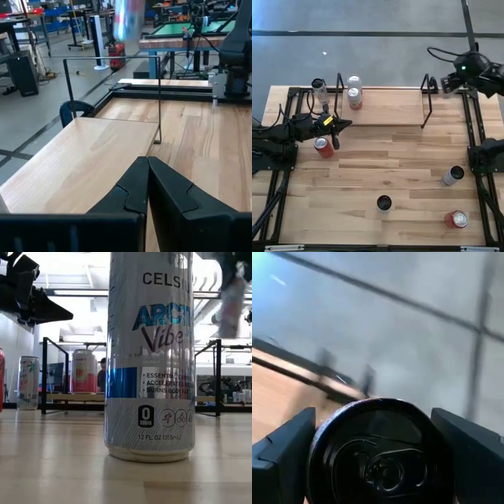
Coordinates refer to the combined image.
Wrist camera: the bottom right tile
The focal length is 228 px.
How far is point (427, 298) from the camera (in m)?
1.89
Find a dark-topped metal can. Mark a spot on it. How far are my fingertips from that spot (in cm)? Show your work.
Where the fingertips would meet: at (381, 416), depth ≈ 10.9 cm
Dark-topped metal can: at (380, 451), depth ≈ 8.2 cm
Forward = object depth - fingertip depth = 8.2 - 10.9 = -2.7 cm
Right of the fingertips ≈ -0.3 cm
Down from the fingertips ≈ 0.8 cm
Total distance = √(forward² + right² + down²) = √((-2.7)² + (-0.3)² + 0.8²) = 2.8 cm
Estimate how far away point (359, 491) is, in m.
0.08
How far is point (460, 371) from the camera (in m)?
1.59
